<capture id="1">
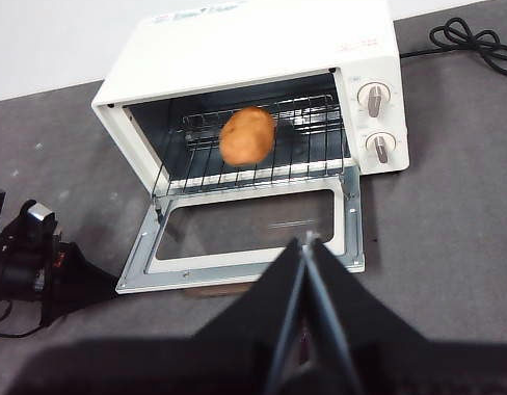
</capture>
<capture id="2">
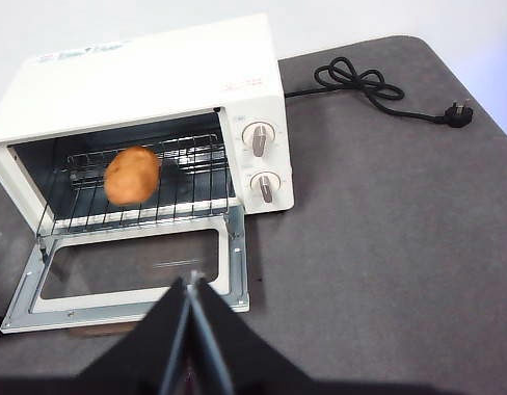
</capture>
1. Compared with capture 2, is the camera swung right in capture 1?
No
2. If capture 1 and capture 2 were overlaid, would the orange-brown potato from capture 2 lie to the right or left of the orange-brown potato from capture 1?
Left
